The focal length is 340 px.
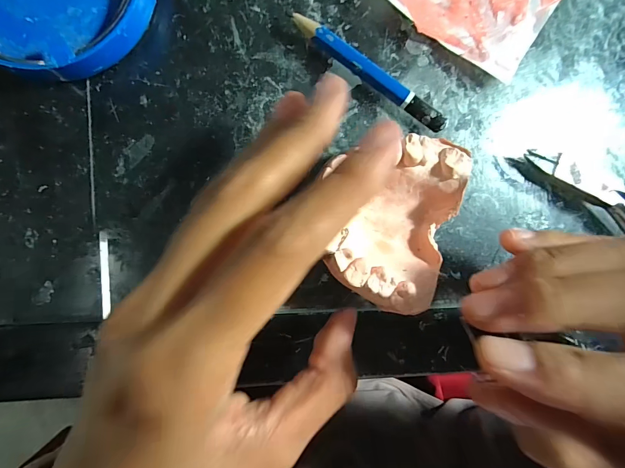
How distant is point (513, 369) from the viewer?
87mm

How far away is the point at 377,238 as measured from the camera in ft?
0.46

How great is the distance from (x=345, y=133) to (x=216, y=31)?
6.8 centimetres

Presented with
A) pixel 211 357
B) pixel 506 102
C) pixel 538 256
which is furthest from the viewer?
pixel 506 102

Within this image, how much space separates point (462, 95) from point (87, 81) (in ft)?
0.51

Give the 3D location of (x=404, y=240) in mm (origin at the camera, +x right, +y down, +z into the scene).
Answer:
(38, 2, 141)

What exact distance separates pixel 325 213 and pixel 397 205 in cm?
6.9

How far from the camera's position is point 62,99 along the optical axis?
12.9cm

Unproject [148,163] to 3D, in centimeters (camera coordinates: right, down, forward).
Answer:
(-6.8, -2.9, 13.7)

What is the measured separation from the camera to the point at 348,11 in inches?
5.49

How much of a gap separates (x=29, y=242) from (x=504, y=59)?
21.0 centimetres

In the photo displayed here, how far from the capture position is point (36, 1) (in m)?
0.12

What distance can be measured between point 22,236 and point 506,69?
210mm

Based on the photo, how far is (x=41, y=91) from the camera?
0.415ft

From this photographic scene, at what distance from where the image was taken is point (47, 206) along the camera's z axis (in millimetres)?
132

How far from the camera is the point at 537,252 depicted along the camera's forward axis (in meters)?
0.11

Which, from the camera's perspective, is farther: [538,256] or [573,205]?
[573,205]

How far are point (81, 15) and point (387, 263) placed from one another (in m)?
0.15

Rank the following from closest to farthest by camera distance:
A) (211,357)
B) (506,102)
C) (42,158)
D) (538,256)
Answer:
(211,357), (538,256), (42,158), (506,102)

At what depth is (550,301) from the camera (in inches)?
3.49

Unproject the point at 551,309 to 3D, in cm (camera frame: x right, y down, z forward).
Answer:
(6.0, 1.9, 8.8)

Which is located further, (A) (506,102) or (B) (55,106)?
(A) (506,102)

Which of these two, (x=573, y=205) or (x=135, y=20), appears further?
(x=573, y=205)
